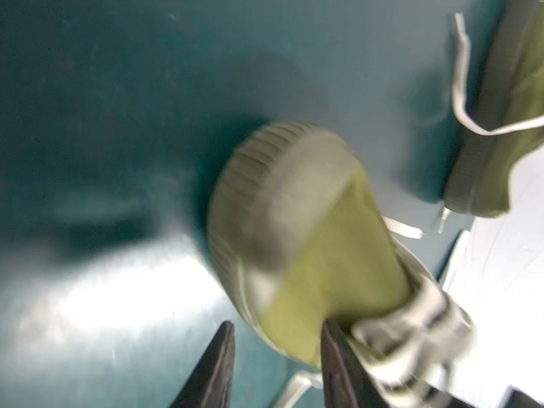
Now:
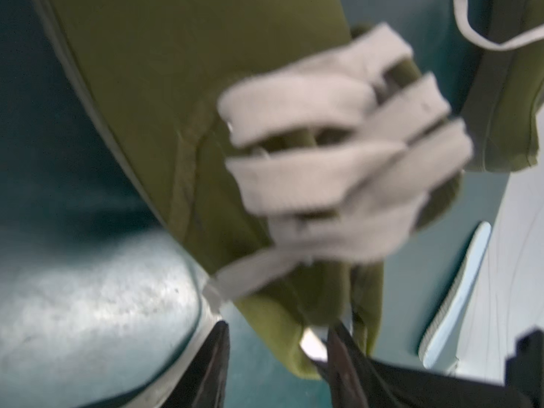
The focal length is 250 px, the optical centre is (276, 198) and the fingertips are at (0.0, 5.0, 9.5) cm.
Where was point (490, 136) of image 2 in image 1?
[475, 194]
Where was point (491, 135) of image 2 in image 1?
[475, 193]
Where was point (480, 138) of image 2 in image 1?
[466, 196]
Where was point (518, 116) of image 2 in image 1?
[496, 184]
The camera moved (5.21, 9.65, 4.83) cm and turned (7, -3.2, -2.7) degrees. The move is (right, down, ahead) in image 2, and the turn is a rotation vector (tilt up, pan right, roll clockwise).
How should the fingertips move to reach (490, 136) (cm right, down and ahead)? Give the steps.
Match in image 1: (475, 194)
Lens distortion: small
Corrected for the turn = (475, 194) rotated by (-7, 3.2, 2.7) degrees = (500, 235)
Shift in y = 235 − 136 = 99 px
Pixels from centre = 235 − 198 = 37 px
Depth = (focal length × move down − pixels from centre × move ahead) ÷ shift = (250 × 9.65 − 37 × 4.83) ÷ 99 = (2412.5 − 178.71) ÷ 99 = 2233.79 ÷ 99 = 22.6 cm
Right of the camera ≈ 19.5 cm
Down from the camera ≈ -5.2 cm
Offset = (right, down, depth) − fingertips = (19.5, -5.2, 22.6) − (0.0, 5.0, 9.5) = (19.5, -10.2, 13.1) cm
Would closing now pinch that exact spot? no
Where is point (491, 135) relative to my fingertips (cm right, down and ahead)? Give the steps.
Match in image 1: (475, 193)
Lens distortion: small
Corrected for the turn = (475, 193) rotated by (-7, 3.2, 2.7) degrees = (500, 234)
Shift in y = 234 − 135 = 99 px
Pixels from centre = 234 − 198 = 36 px
Depth = (focal length × move down − pixels from centre × move ahead) ÷ shift = (250 × 9.65 − 36 × 4.83) ÷ 99 = (2412.5 − 173.88) ÷ 99 = 2238.62 ÷ 99 = 22.6 cm
Right of the camera ≈ 19.5 cm
Down from the camera ≈ -5.3 cm
Offset = (right, down, depth) − fingertips = (19.5, -5.3, 22.6) − (0.0, 5.0, 9.5) = (19.5, -10.3, 13.1) cm
Would closing now pinch that exact spot? no
